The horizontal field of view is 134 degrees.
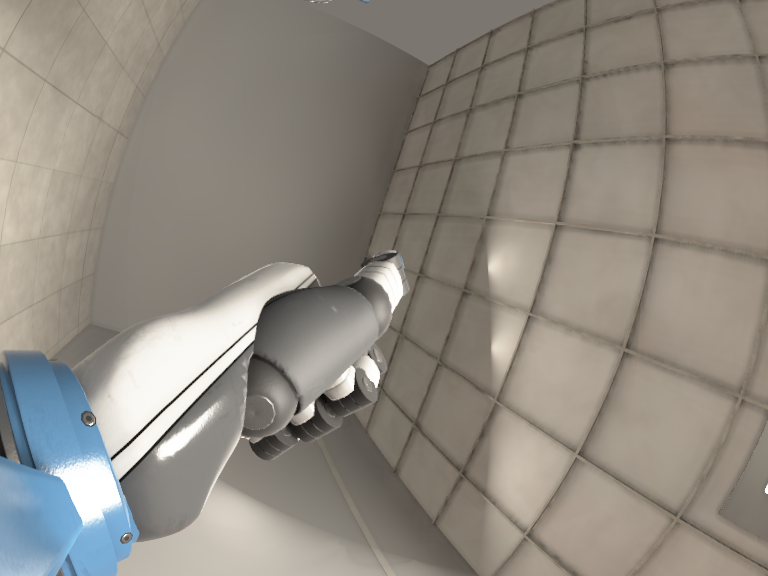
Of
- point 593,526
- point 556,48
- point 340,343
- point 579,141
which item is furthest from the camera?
point 556,48

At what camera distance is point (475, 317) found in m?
2.151

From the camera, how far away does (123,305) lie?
111.56 inches

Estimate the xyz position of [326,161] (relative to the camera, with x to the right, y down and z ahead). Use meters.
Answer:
(-0.657, -1.446, 3.513)

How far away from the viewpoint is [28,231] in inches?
48.08

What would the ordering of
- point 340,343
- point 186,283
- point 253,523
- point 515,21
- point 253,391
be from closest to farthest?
point 253,391 → point 340,343 → point 253,523 → point 515,21 → point 186,283

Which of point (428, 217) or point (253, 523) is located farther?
point (428, 217)

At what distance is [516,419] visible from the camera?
1.643 metres

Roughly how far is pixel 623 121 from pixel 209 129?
3655 mm

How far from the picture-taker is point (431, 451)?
7.085 ft

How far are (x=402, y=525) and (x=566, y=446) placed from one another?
48.58 inches

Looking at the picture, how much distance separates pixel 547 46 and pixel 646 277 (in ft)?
6.812

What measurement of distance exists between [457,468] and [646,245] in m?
1.714

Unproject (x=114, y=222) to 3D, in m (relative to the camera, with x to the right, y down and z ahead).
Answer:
(-2.887, -0.702, 2.622)

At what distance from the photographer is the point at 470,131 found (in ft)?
8.721

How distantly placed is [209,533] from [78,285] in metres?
2.677

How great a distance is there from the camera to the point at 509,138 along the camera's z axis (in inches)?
86.52

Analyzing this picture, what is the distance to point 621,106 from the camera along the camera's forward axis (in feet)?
4.454

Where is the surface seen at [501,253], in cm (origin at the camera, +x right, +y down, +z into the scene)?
(78.0, -22.9, 207.0)

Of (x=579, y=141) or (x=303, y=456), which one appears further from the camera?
(x=303, y=456)

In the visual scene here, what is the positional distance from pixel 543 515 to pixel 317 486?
4.896 ft

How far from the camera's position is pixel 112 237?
264.3cm

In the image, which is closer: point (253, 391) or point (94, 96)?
point (253, 391)
